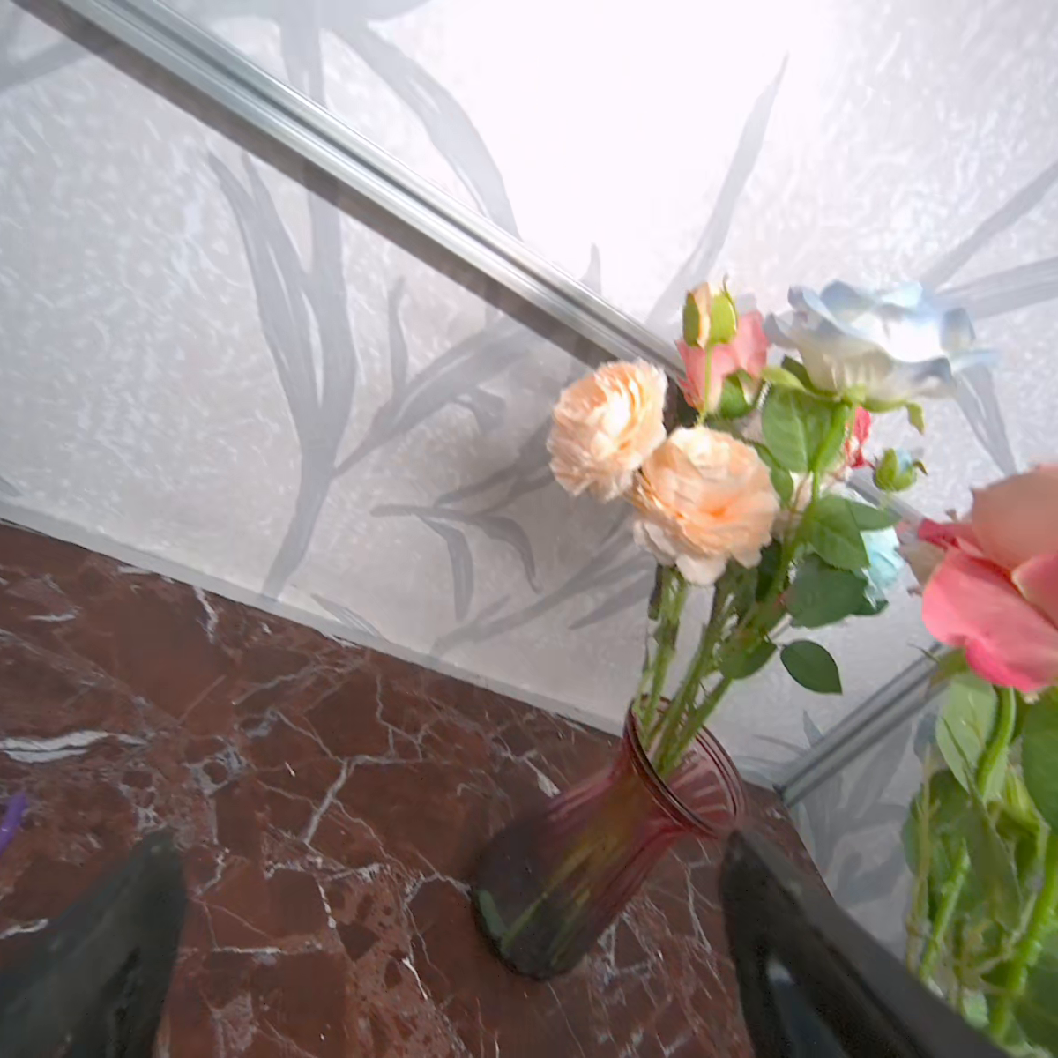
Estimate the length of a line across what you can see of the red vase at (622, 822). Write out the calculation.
Real span ≈ 22.5 cm
Edges: (487, 938), (716, 742)
Apparent span = √((716 − 487)² + (938 − 742)²) = 301 px
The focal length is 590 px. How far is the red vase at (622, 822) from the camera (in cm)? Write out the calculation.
Depth = focal length × real span ÷ apparent span = 590 × 22.5 ÷ 301 = 44.1 cm
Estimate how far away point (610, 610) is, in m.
0.71
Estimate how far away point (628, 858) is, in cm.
40.8
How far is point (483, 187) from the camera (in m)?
0.46
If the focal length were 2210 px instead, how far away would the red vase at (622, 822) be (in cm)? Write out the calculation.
Depth = focal length × real span ÷ apparent span = 2210 × 22.5 ÷ 301 = 165.2 cm
